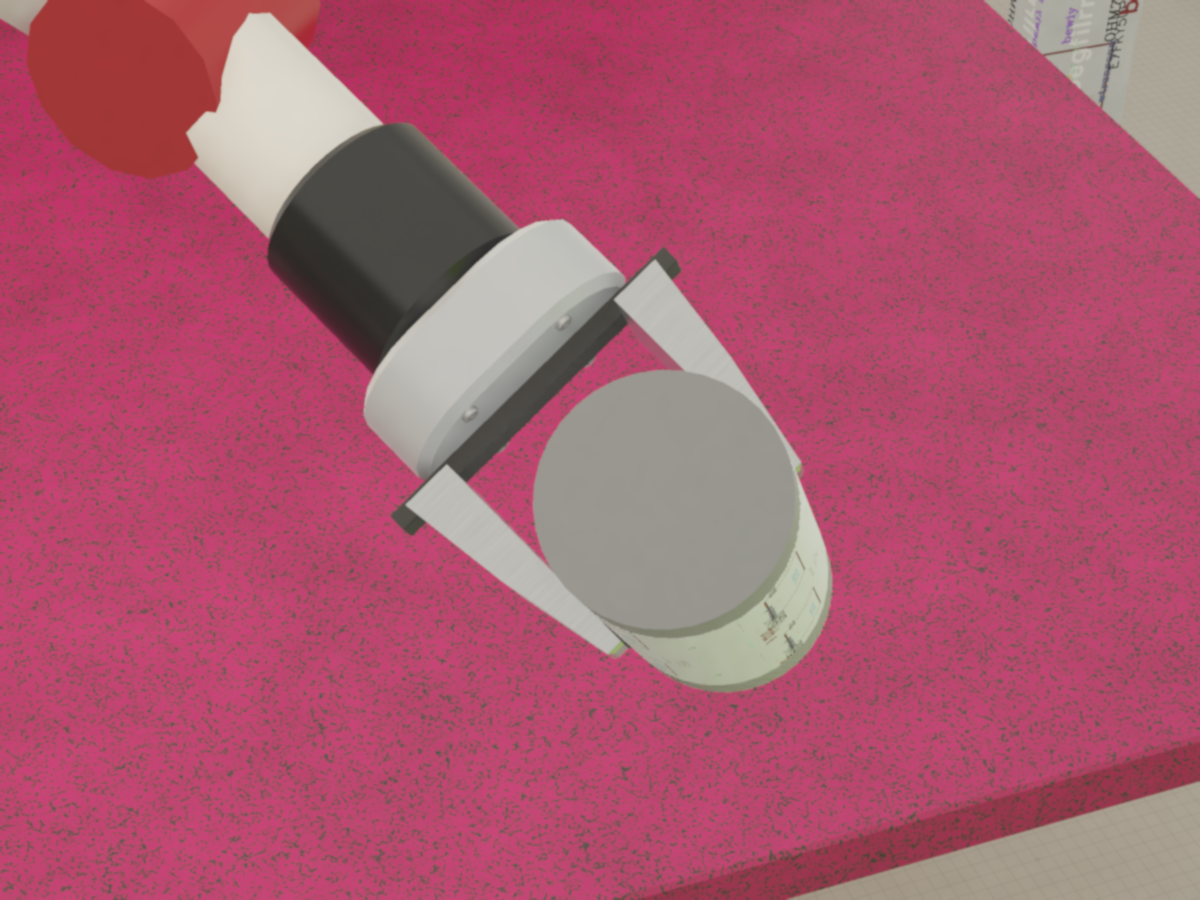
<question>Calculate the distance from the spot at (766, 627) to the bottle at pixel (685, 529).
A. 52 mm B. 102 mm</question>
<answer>A</answer>
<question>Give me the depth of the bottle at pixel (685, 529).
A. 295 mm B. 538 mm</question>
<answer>B</answer>
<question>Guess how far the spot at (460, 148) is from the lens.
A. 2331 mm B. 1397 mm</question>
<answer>B</answer>
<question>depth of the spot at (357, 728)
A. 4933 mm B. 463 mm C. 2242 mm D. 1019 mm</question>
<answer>D</answer>
